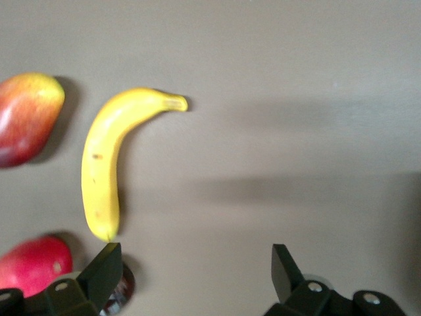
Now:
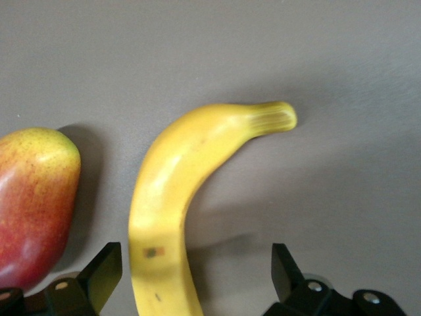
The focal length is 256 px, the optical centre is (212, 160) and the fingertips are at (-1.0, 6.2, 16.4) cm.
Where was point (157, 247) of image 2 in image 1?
[99, 154]
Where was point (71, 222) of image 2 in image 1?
[50, 135]
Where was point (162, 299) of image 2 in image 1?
[96, 182]
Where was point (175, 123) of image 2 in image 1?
[121, 93]
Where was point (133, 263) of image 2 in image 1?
[84, 161]
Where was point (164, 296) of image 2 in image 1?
[98, 181]
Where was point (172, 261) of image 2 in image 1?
[106, 163]
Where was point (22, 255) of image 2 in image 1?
[17, 144]
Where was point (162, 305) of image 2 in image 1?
[96, 186]
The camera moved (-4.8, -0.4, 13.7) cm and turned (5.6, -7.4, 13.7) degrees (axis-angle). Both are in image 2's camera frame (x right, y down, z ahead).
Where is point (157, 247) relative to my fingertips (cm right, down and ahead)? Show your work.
Same point in image 1: (99, 154)
Lens distortion: small
Corrected for the turn = (99, 154) rotated by (-5.6, 7.4, -13.7) degrees = (140, 201)
Shift in y = 201 − 247 = -46 px
Pixels from centre = 201 − 160 = 41 px
Depth = (focal length × move down − pixels from centre × move ahead) ÷ shift = (256 × (-0.4) − 41 × 13.7) ÷ (-46) = (-102.4 − 561.7) ÷ (-46) = -664.1 ÷ (-46) = 14.4 cm
Right of the camera = (x − centre x) × depth ÷ focal length = (157 − 212) × 14.4 ÷ 256 = -3.1 cm
Down from the camera = (y − centre y) × depth ÷ focal length = (247 − 160) × 14.4 ÷ 256 = 4.9 cm
Offset = (right, down, depth) − fingertips = (-3.1, 4.9, 14.4) − (-1.0, 6.2, 16.4) = (-2.1, -1.3, -2.0) cm
Between the fingers? maybe
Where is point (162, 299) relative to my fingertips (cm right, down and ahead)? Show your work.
Same point in image 1: (96, 182)
Lens distortion: small
Corrected for the turn = (96, 182) rotated by (-5.6, 7.4, -13.7) degrees = (143, 228)
Shift in y = 228 − 299 = -71 px
Pixels from centre = 228 − 160 = 68 px
Depth = (focal length × move down − pixels from centre × move ahead) ÷ shift = (256 × (-0.4) − 68 × 13.7) ÷ (-71) = (-102.4 − 931.6) ÷ (-71) = -1034 ÷ (-71) = 14.6 cm
Right of the camera = (x − centre x) × depth ÷ focal length = (162 − 212) × 14.6 ÷ 256 = -2.9 cm
Down from the camera = (y − centre y) × depth ÷ focal length = (299 − 160) × 14.6 ÷ 256 = 7.9 cm
Offset = (right, down, depth) − fingertips = (-2.9, 7.9, 14.6) − (-1.0, 6.2, 16.4) = (-1.9, 1.7, -1.8) cm
Between the fingers? maybe
